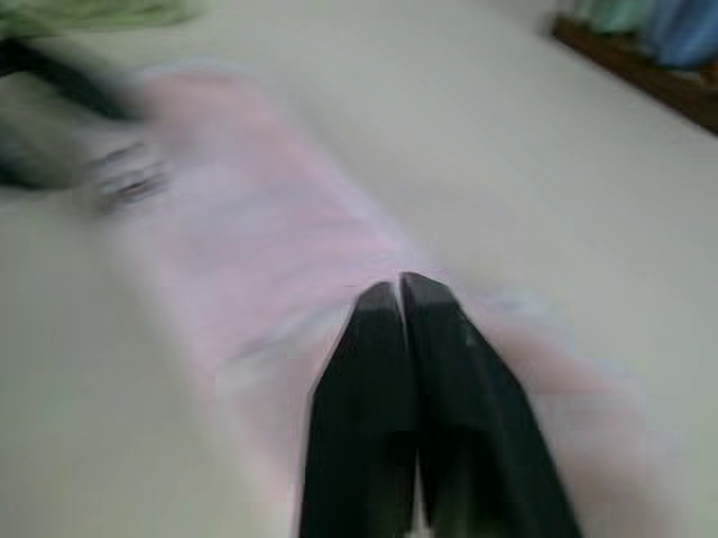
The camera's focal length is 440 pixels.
1. What's the range from the camera to point x=187, y=342?
0.180 meters
2. Point x=454, y=315 and point x=605, y=19: which is further from the camera?
point x=605, y=19
3. What distance is point x=384, y=354 from the camera at?
0.068 meters
4. When you look at this photo, can you tell me which of the two, point x=148, y=221 or point x=398, y=390, is positioned farther away from the camera that took it?
point x=148, y=221
